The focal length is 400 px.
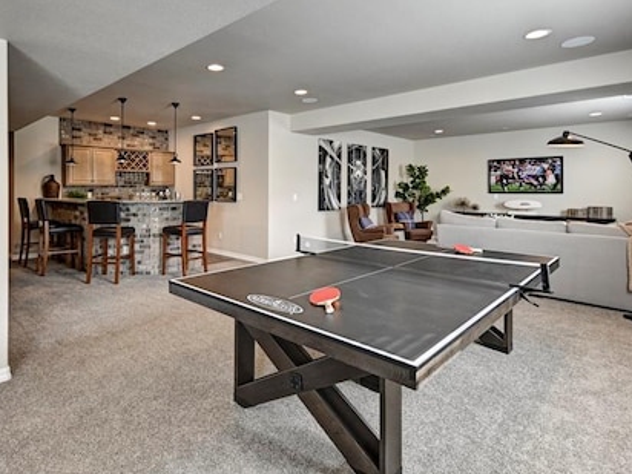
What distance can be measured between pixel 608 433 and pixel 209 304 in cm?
204

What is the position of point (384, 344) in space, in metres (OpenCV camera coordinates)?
(0.19, 0.31, 1.22)

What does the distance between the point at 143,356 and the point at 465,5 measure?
3.36m

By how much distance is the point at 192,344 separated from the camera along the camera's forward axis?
301cm

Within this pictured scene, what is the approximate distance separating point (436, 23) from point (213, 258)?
4.96 m

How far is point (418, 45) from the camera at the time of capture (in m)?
3.56

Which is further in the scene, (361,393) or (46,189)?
(46,189)

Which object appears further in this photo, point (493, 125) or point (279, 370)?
point (493, 125)

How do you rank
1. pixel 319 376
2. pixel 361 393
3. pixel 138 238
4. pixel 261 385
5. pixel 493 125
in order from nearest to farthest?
pixel 319 376 < pixel 261 385 < pixel 361 393 < pixel 138 238 < pixel 493 125

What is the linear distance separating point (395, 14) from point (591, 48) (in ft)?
6.77

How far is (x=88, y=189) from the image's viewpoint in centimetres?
715

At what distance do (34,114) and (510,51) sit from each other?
520 cm

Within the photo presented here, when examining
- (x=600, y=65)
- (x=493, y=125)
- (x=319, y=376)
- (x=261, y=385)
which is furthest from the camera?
(x=493, y=125)

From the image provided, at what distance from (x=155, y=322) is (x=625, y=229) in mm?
4597

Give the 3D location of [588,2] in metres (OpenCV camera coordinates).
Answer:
(1.83, -1.61, 2.86)

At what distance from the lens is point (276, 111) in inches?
248

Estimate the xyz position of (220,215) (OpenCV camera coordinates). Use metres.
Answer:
(-1.84, -0.42, 7.26)

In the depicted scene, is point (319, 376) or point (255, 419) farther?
point (255, 419)

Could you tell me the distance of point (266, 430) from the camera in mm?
2004

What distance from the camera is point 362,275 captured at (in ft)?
7.17

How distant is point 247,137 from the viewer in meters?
6.56

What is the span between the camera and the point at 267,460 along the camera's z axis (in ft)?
5.87

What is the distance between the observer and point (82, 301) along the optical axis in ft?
13.1
